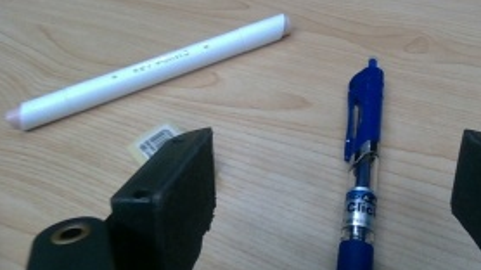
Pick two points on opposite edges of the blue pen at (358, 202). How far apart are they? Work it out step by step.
Real span ~ 1.0 cm
Edges: (346, 202), (376, 204)
Apparent span = sqrt((376 - 346)**2 + (204 - 202)**2) = 30 px
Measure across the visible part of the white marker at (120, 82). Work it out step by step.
Real span ~ 14.5 cm
Edges: (9, 122), (290, 22)
Apparent span = sqrt((290 - 9)**2 + (122 - 22)**2) = 298 px
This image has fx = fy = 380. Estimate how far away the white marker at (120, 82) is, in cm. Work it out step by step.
Distance from the camera = focal length * real span / apparent span = 380 * 14.5 / 298 = 18.5 cm
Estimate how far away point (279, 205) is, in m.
0.147
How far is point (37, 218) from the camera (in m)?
0.152
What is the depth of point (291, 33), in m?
0.213
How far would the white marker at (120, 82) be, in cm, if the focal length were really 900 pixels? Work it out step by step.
Distance from the camera = focal length * real span / apparent span = 900 * 14.5 / 298 = 43.8 cm
